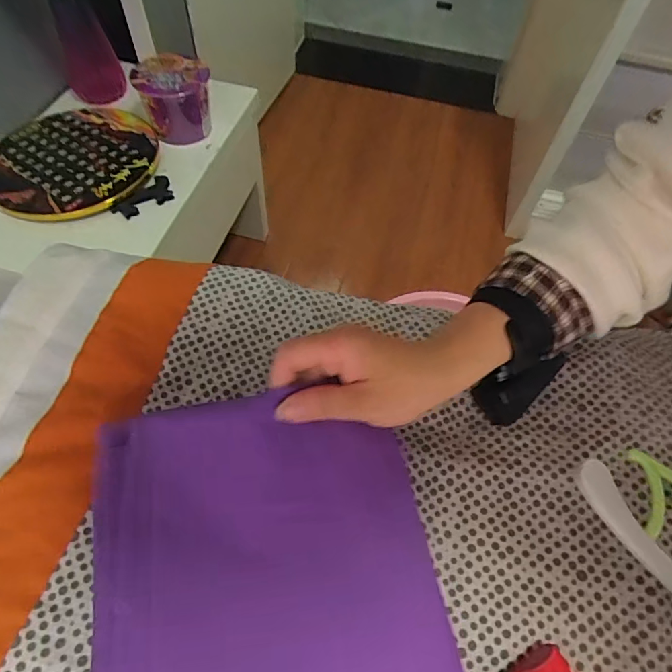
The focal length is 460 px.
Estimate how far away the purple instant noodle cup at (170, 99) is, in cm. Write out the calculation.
Edge pixels: (171, 53), (171, 145)
Real span: about 16.8 cm
Span in the image = 145 - 53 = 92 px
Distance = focal length * real span / span in the image = 460 * 16.8 / 92 = 84.0 cm
